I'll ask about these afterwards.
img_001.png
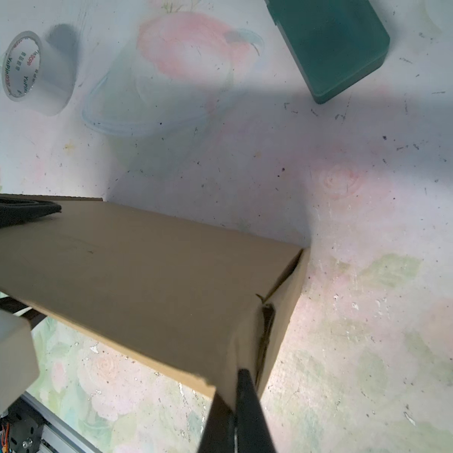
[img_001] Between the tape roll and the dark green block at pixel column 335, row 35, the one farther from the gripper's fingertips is the tape roll.
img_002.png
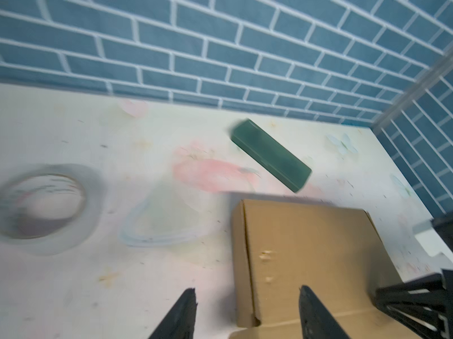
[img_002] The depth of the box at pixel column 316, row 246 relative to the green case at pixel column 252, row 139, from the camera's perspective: closer.
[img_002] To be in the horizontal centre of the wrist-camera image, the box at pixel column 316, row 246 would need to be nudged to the left.
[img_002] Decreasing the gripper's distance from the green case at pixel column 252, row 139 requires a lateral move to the right.
